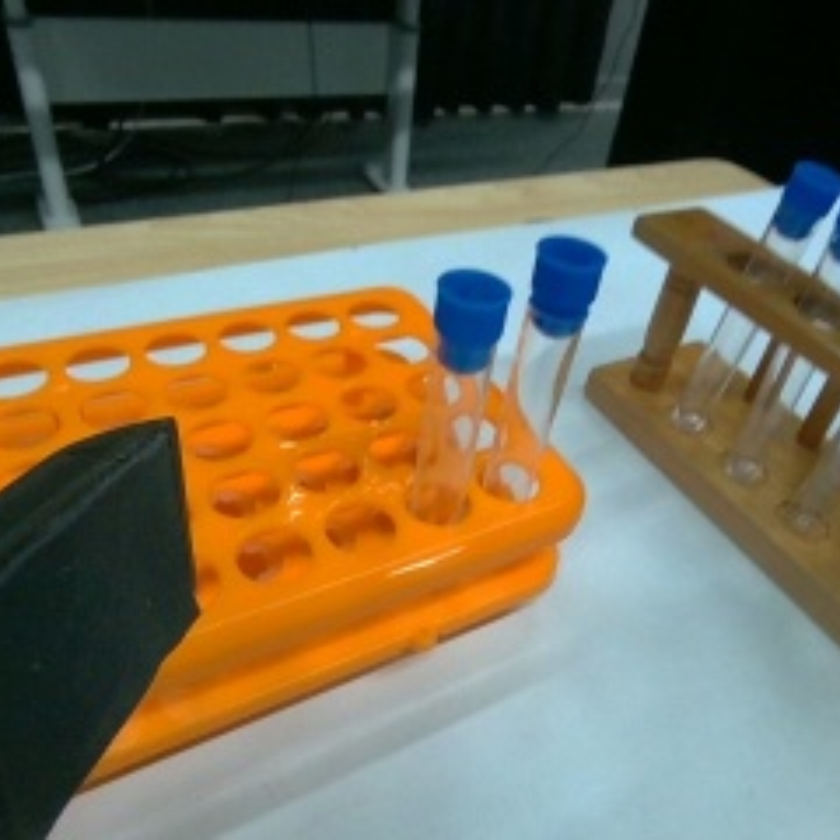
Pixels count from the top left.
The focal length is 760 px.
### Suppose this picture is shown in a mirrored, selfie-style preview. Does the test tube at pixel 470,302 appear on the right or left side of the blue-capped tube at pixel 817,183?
Right.

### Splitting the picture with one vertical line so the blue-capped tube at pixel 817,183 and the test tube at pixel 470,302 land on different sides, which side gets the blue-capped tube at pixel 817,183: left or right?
Right.

